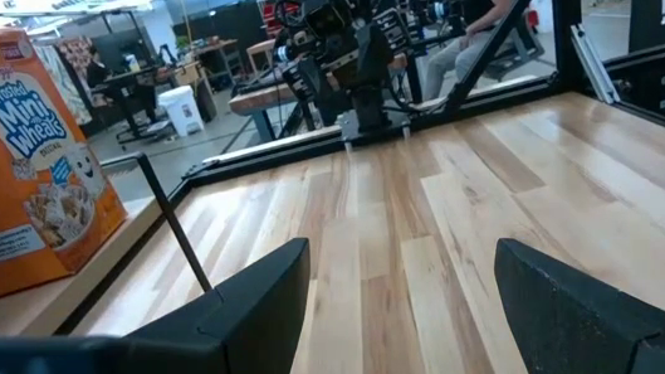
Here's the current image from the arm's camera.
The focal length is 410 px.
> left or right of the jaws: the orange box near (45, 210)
Left
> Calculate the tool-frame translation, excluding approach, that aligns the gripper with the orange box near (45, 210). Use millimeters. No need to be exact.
Left 172 mm, then down 24 mm
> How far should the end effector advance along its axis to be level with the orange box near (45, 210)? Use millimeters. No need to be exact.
87 mm
